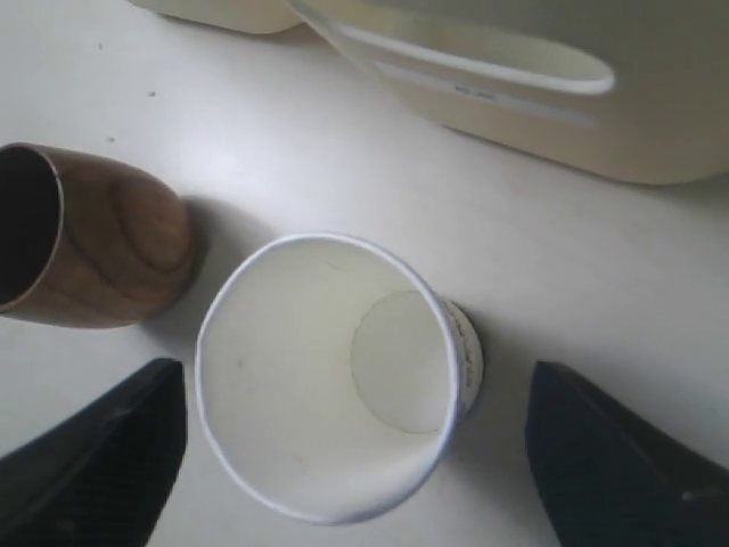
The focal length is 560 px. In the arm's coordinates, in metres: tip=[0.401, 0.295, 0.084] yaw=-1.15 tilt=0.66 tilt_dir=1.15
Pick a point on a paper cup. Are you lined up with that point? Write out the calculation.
Paper cup: at (340, 373)
Spot straight below the gripper: (471, 368)
Offset right in the image ≈ -0.053 m
Offset up in the image ≈ -0.005 m
Image right, in the arm's axes = (cos(yaw), sin(yaw)) = (cos(-1.15), sin(-1.15)) = (0.408, -0.913)
Image up, in the arm's axes = (-sin(yaw), cos(yaw)) = (0.913, 0.408)
Move = offset right * image right + offset up * image up = -0.053 * (0.408, -0.913) + (-0.005) * (0.913, 0.408) = (-0.026, 0.046) m
Target = tip + move = (0.401, 0.295) + (-0.026, 0.046) = (0.375, 0.341) m
Length of the move = sqrt((-0.026)^2 + 0.046^2) = 0.053 m
Lined up (within 0.02 m)? 0.053 >= 0.02, so no
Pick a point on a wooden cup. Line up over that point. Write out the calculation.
Wooden cup: at (97, 245)
Spot straight below the gripper: (471, 368)
Offset right in the image ≈ -0.126 m
Offset up in the image ≈ 0.041 m
Image right, in the arm's axes = (cos(yaw), sin(yaw)) = (cos(-1.15), sin(-1.15)) = (0.408, -0.913)
Image up, in the arm's axes = (-sin(yaw), cos(yaw)) = (0.913, 0.408)
Move = offset right * image right + offset up * image up = -0.126 * (0.408, -0.913) + 0.041 * (0.913, 0.408) = (-0.014, 0.132) m
Target = tip + move = (0.401, 0.295) + (-0.014, 0.132) = (0.387, 0.427) m
Length of the move = sqrt((-0.014)^2 + 0.132^2) = 0.133 m
Already lined up (within 0.02 m)? 0.133 >= 0.02, so no
